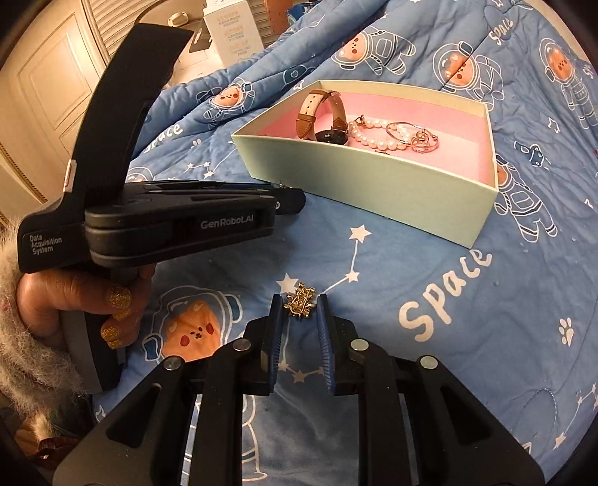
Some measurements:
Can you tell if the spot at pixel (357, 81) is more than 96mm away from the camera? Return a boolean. True
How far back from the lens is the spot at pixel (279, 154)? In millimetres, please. Around 163mm
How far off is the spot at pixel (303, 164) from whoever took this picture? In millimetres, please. Around 156mm
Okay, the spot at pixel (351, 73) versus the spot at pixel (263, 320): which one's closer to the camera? The spot at pixel (263, 320)
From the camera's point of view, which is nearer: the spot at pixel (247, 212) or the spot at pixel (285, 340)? The spot at pixel (247, 212)
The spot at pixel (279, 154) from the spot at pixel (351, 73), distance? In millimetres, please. Around 203mm
